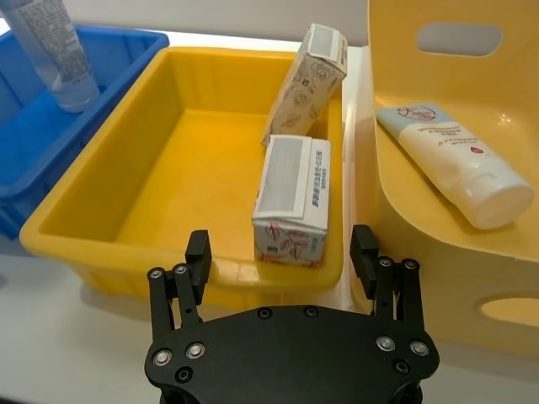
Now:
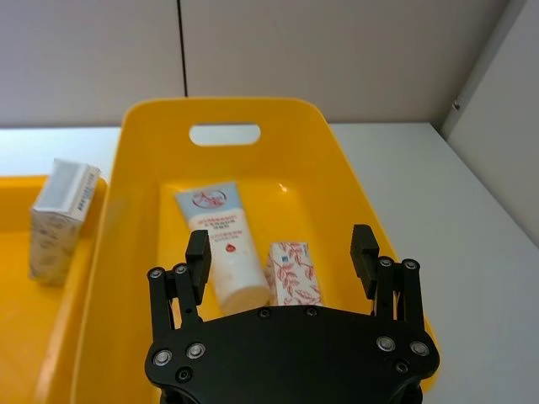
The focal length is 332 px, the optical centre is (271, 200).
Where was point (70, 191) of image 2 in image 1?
[335, 46]
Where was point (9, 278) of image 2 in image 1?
[244, 144]
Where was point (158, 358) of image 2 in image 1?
on the gripper
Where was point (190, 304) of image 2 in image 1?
on the gripper
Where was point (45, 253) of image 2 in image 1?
[293, 112]
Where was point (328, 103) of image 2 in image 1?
out of view
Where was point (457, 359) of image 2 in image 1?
out of view
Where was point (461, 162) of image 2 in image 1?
out of view
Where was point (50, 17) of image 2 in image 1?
out of view
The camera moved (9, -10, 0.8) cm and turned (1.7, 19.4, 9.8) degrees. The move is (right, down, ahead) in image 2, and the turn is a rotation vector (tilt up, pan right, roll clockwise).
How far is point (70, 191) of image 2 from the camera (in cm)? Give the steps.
Match in image 1: (335, 46)
Lens distortion: small
Without the rotation = (335, 46) rotated by (-1.7, -19.4, -9.8) degrees = (196, 58)
Parallax in y = 58 − 191 = -133 px
Pixels from centre = 58 − 200 = -142 px
Depth = (focal length × move down − pixels from centre × move ahead) / parallax = (332 × (-10) − (-142) × 0.8) / (-133) = (-3320 − (-113.6)) / (-133) = -3206.4 / (-133) = 24.1 cm
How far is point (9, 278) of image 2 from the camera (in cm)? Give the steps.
Match in image 1: (244, 144)
Lens distortion: small
Without the rotation = (244, 144) rotated by (-1.7, -19.4, -9.8) degrees = (114, 165)
Parallax in y = 165 − 278 = -113 px
Pixels from centre = 165 − 200 = -35 px
Depth = (focal length × move down − pixels from centre × move ahead) / parallax = (332 × (-10) − (-35) × 0.8) / (-113) = (-3320 − (-28)) / (-113) = -3292 / (-113) = 29.1 cm
